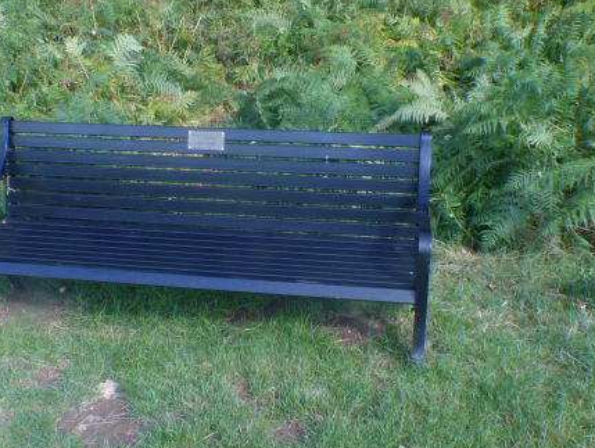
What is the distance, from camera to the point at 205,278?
2997 mm

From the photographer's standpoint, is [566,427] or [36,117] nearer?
[566,427]

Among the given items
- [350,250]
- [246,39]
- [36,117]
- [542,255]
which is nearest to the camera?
[350,250]

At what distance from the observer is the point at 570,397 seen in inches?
116

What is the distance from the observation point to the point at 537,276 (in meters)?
3.88

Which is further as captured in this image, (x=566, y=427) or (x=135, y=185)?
(x=135, y=185)

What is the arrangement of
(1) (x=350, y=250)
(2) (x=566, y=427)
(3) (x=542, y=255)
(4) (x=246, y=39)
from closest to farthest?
(2) (x=566, y=427) → (1) (x=350, y=250) → (3) (x=542, y=255) → (4) (x=246, y=39)

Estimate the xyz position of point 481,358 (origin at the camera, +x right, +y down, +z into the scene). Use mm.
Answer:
(896, 653, 3233)

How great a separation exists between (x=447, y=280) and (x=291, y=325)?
1.05 meters

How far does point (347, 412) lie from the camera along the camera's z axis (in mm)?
2855

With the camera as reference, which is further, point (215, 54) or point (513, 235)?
point (215, 54)

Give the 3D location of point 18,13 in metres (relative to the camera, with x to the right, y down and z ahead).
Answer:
(-2.64, -2.00, 5.80)

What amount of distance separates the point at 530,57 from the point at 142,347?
11.3 feet

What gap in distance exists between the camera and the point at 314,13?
22.0ft

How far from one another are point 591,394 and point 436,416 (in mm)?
721

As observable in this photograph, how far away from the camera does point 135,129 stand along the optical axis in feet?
11.7

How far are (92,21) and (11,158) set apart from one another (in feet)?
11.6

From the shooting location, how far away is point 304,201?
11.5ft

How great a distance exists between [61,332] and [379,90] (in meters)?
3.01

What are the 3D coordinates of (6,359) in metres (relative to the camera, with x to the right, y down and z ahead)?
(-1.44, 0.67, 3.12)

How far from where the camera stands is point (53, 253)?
10.6ft

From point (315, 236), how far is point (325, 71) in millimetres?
2400

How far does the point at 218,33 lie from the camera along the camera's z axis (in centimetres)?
683
